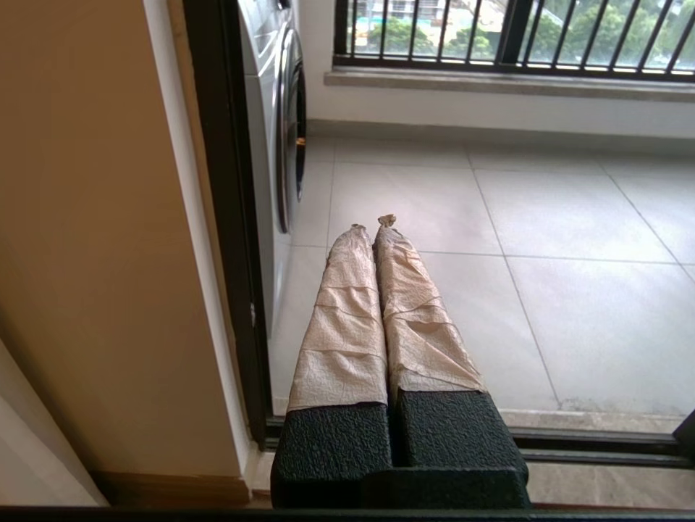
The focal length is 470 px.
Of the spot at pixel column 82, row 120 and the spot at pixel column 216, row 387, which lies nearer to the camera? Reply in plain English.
Looks like the spot at pixel column 82, row 120.
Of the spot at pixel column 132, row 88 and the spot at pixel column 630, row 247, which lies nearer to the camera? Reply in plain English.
Looks like the spot at pixel column 132, row 88.
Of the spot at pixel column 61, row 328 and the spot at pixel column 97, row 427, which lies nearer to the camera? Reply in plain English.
Looks like the spot at pixel column 61, row 328.
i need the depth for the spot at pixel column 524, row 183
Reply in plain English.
Somewhere near 1.965 m.
